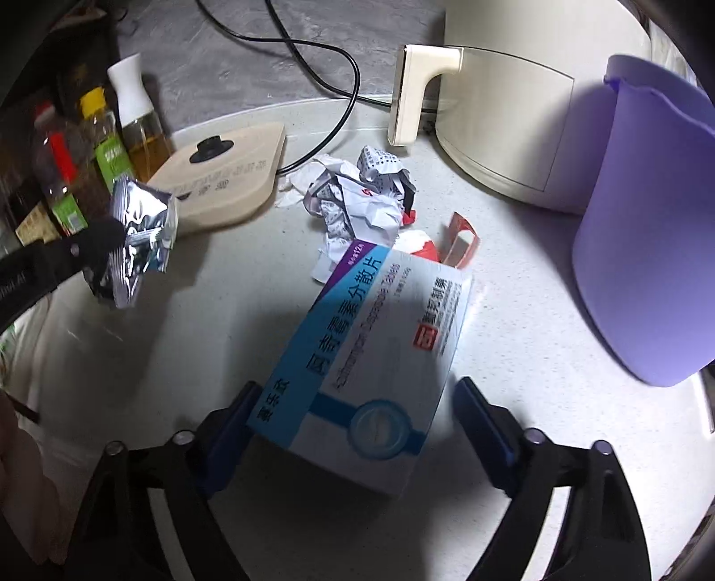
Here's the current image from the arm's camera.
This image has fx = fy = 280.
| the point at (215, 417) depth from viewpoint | 3.1 inches. |
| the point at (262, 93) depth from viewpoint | 10.9 inches. |
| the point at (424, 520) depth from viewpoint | 3.3 inches. |
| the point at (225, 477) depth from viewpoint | 2.6 inches. |
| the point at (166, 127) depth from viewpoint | 11.0 inches. |
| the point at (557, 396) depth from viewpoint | 4.4 inches. |
